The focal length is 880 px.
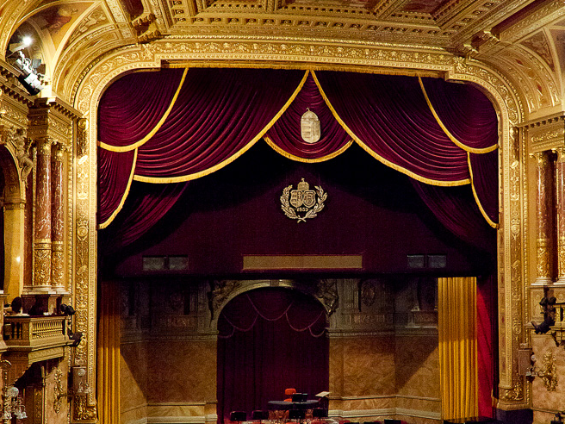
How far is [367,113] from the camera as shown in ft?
85.3

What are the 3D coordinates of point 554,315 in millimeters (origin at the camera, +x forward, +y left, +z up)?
(24309, -7708, -2931)

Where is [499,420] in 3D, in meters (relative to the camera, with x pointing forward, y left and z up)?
(25.57, -6.48, -6.22)

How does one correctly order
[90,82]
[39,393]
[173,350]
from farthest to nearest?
[173,350] > [90,82] > [39,393]

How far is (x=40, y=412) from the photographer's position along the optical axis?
21.0 metres

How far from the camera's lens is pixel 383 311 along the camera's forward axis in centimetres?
3065

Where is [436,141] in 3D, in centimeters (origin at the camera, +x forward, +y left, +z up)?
(2647, -465, 211)

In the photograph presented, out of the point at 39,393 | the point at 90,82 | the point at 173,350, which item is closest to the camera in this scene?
the point at 39,393

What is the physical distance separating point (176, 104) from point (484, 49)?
30.1 ft

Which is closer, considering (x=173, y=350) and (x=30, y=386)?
(x=30, y=386)

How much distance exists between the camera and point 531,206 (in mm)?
26185

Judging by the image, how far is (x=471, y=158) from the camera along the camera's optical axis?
1052 inches

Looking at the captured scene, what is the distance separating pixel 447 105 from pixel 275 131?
5.52 metres

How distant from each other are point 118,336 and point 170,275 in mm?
2792

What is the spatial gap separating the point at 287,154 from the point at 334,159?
2.03m

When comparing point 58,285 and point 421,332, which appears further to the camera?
point 421,332

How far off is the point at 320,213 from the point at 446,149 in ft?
14.0

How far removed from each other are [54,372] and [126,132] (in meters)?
7.13

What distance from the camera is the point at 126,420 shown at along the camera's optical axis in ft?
90.8

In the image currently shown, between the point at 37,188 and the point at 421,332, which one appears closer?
the point at 37,188

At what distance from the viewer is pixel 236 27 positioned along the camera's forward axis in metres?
25.2

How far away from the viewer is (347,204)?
26.5m

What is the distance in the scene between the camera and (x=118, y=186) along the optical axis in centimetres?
2483
